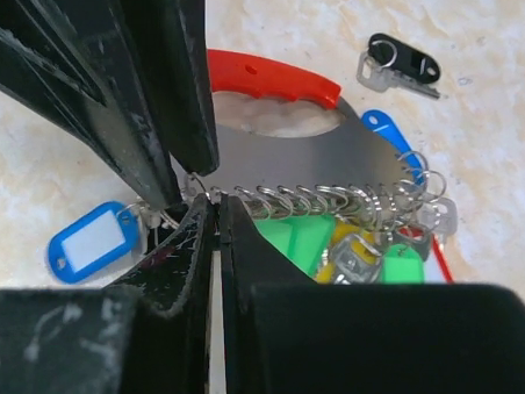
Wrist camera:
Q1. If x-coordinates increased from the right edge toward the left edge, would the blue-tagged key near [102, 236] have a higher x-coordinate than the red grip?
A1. Yes.

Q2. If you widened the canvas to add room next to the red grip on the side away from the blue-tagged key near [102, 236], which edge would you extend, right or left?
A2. Right.

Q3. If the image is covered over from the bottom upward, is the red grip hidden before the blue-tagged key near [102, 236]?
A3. No.

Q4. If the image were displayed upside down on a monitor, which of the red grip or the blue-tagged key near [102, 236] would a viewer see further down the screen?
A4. The red grip.

